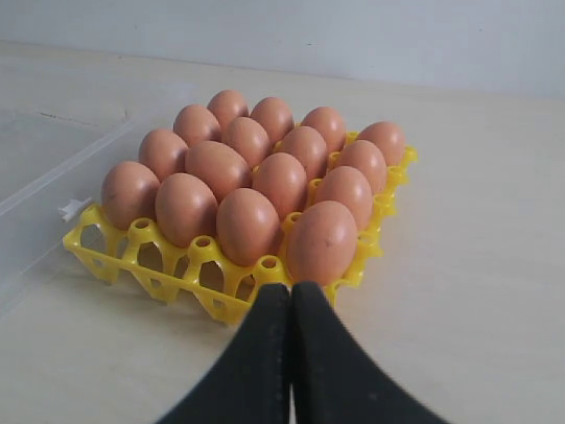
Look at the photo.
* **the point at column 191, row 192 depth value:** 34.7 cm
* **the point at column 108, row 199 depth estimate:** 36.1 cm
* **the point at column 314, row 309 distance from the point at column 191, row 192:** 25.6 cm
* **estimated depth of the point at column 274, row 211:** 34.7 cm
